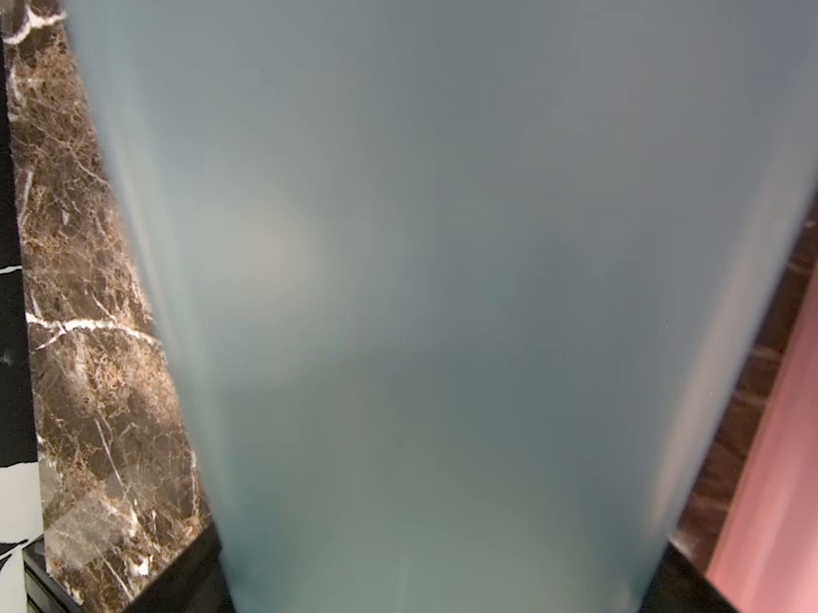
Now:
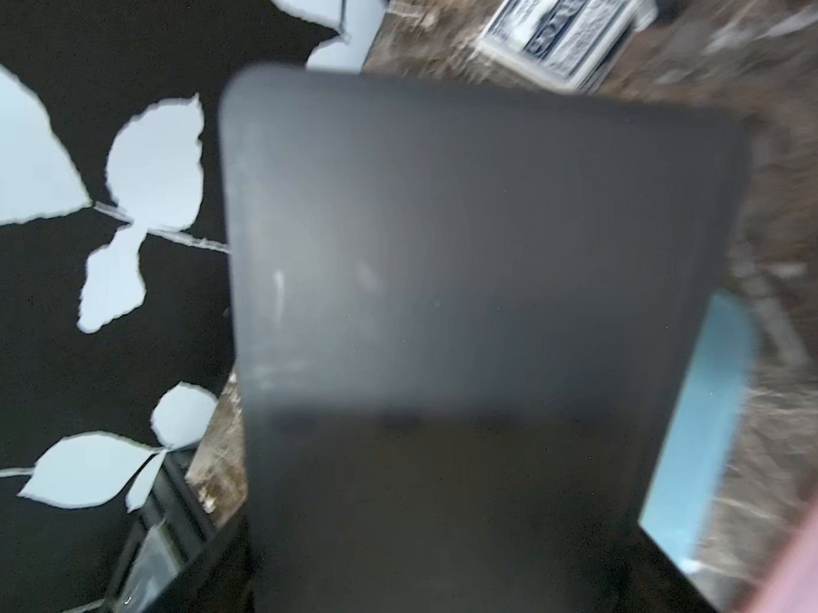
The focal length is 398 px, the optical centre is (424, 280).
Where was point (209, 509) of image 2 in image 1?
[81, 605]
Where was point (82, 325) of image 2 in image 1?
out of view
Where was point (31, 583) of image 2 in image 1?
out of view
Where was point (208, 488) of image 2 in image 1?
[70, 581]
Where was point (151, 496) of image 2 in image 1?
[26, 608]
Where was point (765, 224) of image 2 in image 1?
out of view
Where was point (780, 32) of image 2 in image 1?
out of view
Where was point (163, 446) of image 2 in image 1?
[6, 551]
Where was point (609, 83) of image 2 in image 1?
out of view
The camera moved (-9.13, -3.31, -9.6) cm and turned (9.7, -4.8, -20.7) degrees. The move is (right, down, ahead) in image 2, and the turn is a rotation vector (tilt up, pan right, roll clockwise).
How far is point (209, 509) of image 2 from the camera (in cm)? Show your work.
In image 1: (81, 605)
Lens distortion: small, but non-square pixels can throw off triangulation
Estimated depth ~ 36.8 cm
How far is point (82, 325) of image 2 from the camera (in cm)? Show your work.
In image 1: out of view, so can't triangulate
Estimated depth ~ 31.6 cm
